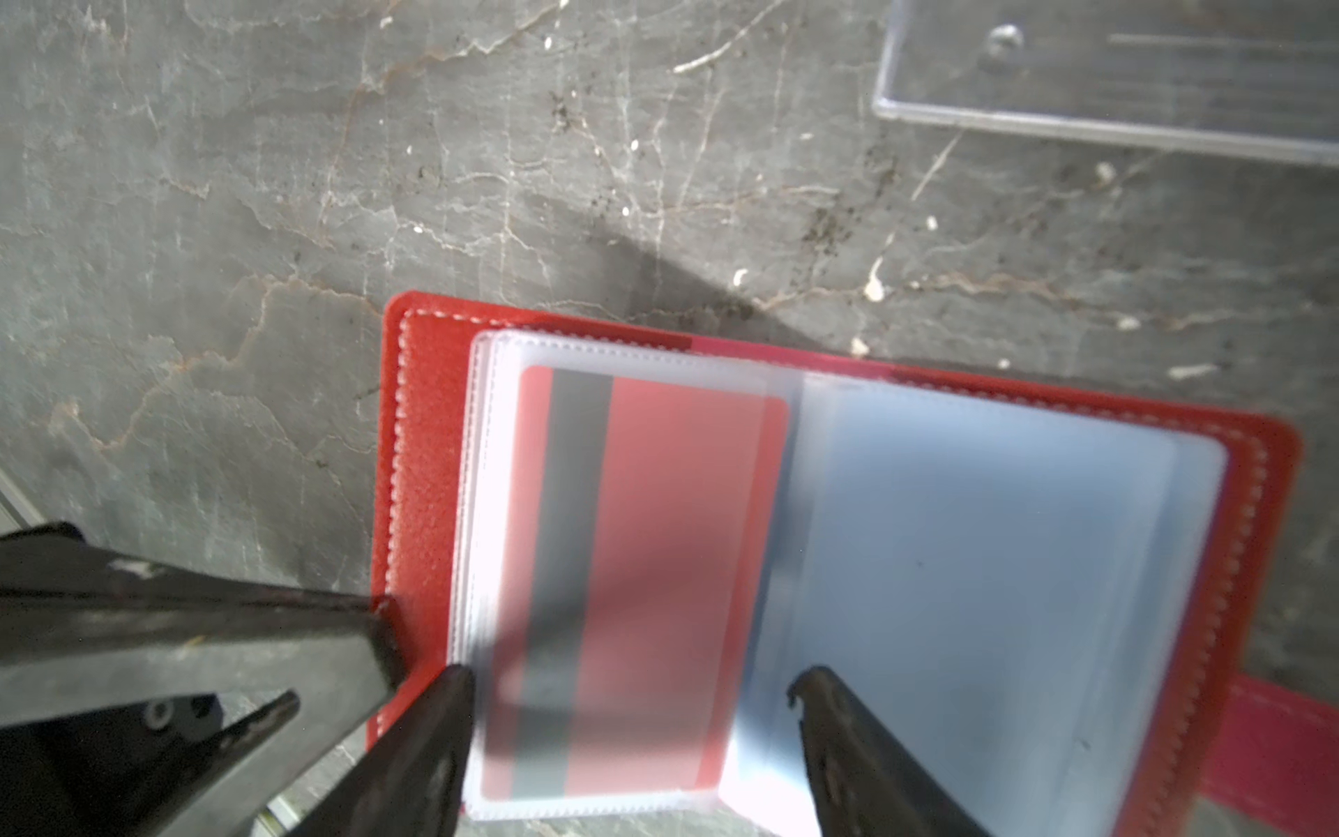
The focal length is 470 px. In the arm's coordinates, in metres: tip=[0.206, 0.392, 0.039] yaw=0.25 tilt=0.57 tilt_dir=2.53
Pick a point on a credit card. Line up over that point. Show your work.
Credit card: pixel (681, 543)
Going straight down, the gripper lands at: (635, 686)
Offset right in the image ≈ 0.011 m
Offset up in the image ≈ 0.029 m
Image right, in the arm's axes = (cos(yaw), sin(yaw)) = (cos(0.25), sin(0.25)) = (0.969, 0.247)
Image up, in the arm's axes = (-sin(yaw), cos(yaw)) = (-0.247, 0.969)
Move = offset right × image right + offset up × image up = 0.011 × (0.969, 0.247) + 0.029 × (-0.247, 0.969) = (0.003, 0.031) m
New position = tip + move = (0.206, 0.392) + (0.003, 0.031) = (0.209, 0.423) m
Distance to move = √(0.003² + 0.031²) = 0.031 m
Lined up to begin with (within 0.02 m)? 0.031 ≥ 0.02, so no
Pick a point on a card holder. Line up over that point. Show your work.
Card holder: pixel (420, 471)
Going straight down, the gripper lands at: (635, 686)
Offset right in the image ≈ -0.033 m
Offset up in the image ≈ 0.041 m
Image right, in the arm's axes = (cos(yaw), sin(yaw)) = (cos(0.25), sin(0.25)) = (0.969, 0.247)
Image up, in the arm's axes = (-sin(yaw), cos(yaw)) = (-0.247, 0.969)
Move = offset right × image right + offset up × image up = -0.033 × (0.969, 0.247) + 0.041 × (-0.247, 0.969) = (-0.042, 0.032) m
New position = tip + move = (0.206, 0.392) + (-0.042, 0.032) = (0.164, 0.424) m
Distance to move = √((-0.042)² + 0.032²) = 0.053 m
Lined up to begin with (within 0.02 m)? 0.053 ≥ 0.02, so no
